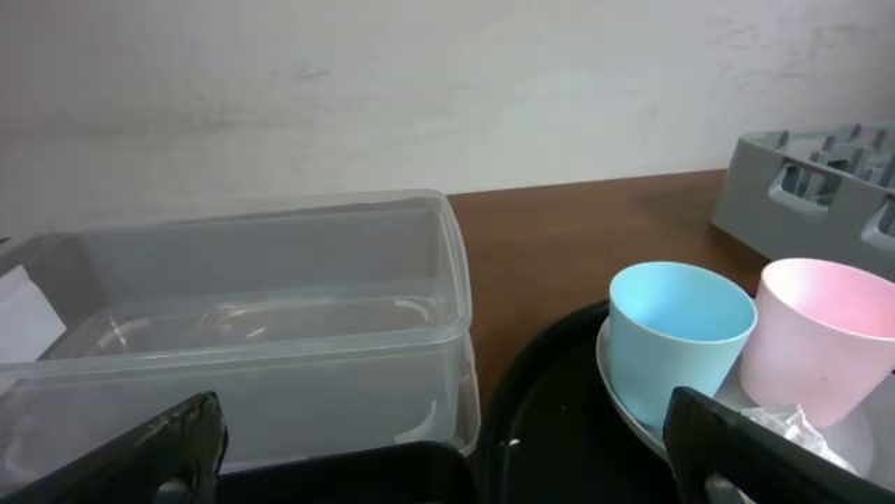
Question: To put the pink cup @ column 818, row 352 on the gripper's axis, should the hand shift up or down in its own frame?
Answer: In the end effector's frame, the vertical direction toward the pink cup @ column 818, row 352 is down.

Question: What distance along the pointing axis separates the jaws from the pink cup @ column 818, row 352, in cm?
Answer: Something like 12.6 cm.

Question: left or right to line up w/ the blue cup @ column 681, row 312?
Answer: Hmm, right.

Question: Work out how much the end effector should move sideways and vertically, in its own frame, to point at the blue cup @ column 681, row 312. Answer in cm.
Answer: You'd move 15.5 cm to the right and 9.5 cm down.

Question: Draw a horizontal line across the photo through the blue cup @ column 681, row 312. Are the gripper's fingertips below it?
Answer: Yes.

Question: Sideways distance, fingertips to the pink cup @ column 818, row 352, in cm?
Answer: 20.3 cm to the right, roughly.

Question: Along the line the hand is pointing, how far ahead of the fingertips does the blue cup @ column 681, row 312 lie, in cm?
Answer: That'd be 18.1 cm.

